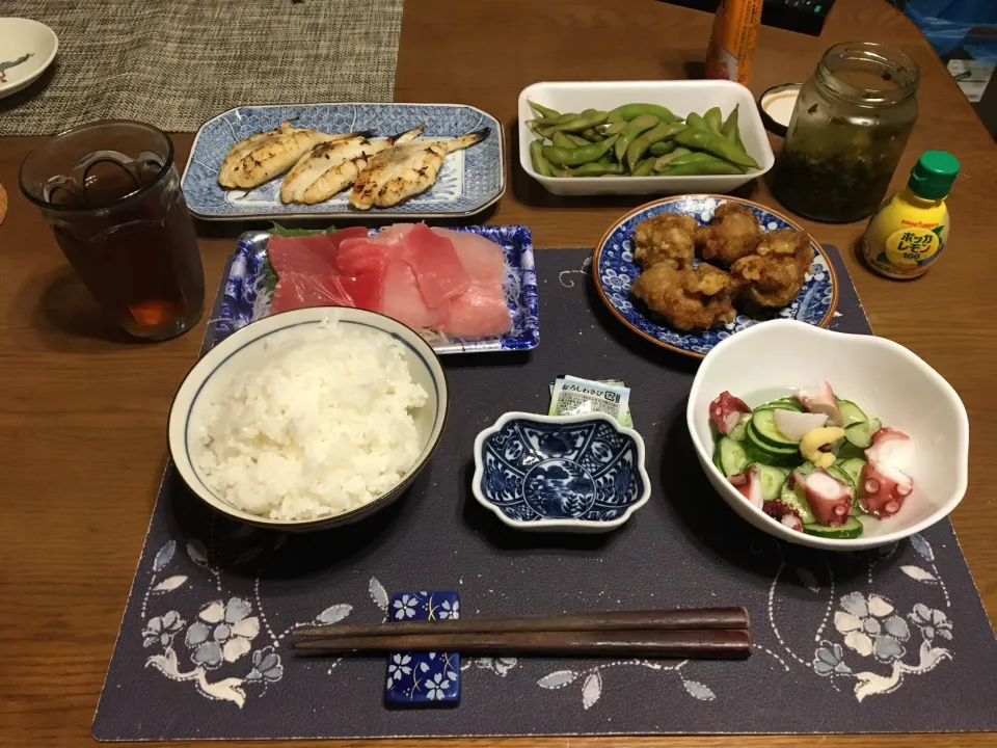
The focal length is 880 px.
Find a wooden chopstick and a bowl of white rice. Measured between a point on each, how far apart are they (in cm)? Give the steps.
Wooden chopstick: at (549, 642), depth ≈ 38.3 cm
Bowl of white rice: at (308, 418), depth ≈ 41.3 cm
Gap across the image ≈ 14.7 cm
Depth gap = 41.3 - 38.3 = 3.0 cm
Distance = √(gap across the image² + depth gap²) = √(14.7² + 3.0²) = 15.0 cm
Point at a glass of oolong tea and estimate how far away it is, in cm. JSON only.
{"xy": [122, 222], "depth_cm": 45.7}
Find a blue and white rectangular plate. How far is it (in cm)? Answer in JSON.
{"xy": [380, 119], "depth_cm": 67.1}
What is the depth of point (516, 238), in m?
0.56
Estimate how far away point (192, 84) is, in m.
0.72
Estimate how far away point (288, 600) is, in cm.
40.6
